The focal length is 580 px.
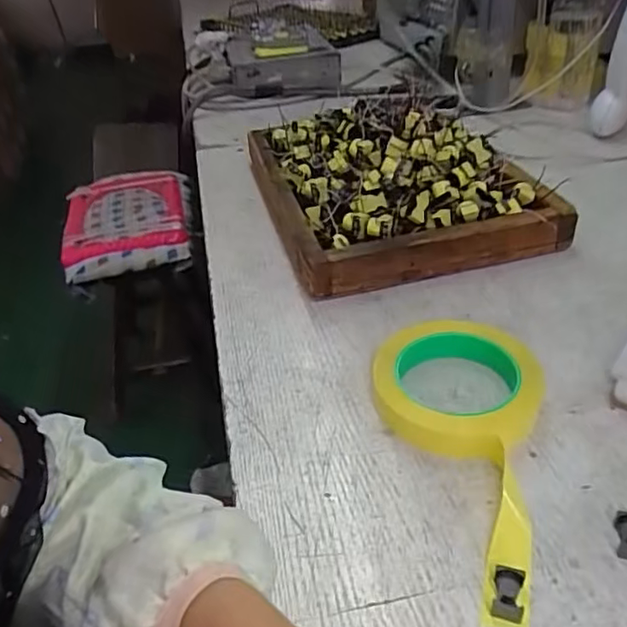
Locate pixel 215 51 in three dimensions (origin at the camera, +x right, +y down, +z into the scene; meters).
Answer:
(-0.191, -0.508, 1.119)

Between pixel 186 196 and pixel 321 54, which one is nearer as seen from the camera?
pixel 321 54

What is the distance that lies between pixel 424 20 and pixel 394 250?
28.99 inches

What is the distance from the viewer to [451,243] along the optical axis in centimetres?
49.0

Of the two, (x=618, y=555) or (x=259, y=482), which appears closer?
(x=618, y=555)

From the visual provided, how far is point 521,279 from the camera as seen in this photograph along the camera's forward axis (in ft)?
1.64

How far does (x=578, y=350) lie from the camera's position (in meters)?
0.41

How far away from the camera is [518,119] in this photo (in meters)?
0.82

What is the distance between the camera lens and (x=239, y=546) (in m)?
0.25

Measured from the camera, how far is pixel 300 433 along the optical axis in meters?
0.38

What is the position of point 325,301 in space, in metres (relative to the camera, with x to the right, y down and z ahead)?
(0.011, -0.010, 0.497)

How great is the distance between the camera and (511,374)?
376 millimetres

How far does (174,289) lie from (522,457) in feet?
3.52

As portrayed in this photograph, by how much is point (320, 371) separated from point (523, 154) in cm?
41.1

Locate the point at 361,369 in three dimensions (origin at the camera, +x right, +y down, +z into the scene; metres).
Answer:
(0.034, 0.040, 0.410)

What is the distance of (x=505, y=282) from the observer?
499 millimetres

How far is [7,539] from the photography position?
0.27 metres

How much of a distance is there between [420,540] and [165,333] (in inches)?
46.95

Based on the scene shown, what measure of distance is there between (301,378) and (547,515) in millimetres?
182

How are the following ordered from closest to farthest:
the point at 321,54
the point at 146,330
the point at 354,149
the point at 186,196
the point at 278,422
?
the point at 278,422 → the point at 354,149 → the point at 321,54 → the point at 186,196 → the point at 146,330

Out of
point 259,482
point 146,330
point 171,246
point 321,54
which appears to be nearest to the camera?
point 259,482

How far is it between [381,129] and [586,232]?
22.1 cm

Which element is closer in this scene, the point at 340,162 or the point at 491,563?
the point at 491,563
